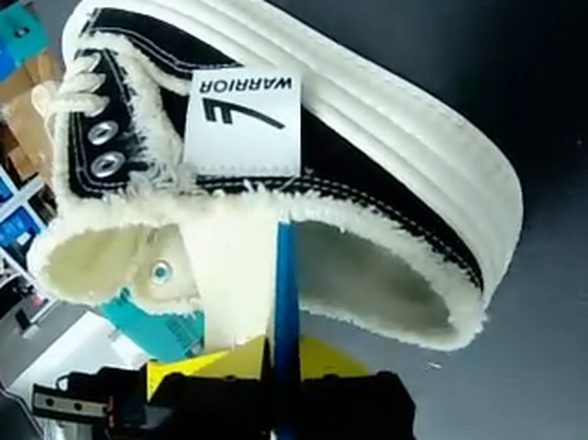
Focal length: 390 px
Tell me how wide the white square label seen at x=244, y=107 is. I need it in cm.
3.5 centimeters
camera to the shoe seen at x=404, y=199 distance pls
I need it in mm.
The camera is 106 millimeters from the shoe seen at x=404, y=199.
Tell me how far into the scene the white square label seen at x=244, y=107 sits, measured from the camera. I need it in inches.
Depth: 4.6 inches.
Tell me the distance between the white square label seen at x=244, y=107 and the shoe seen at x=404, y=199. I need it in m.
About 0.055 meters, straight-line.
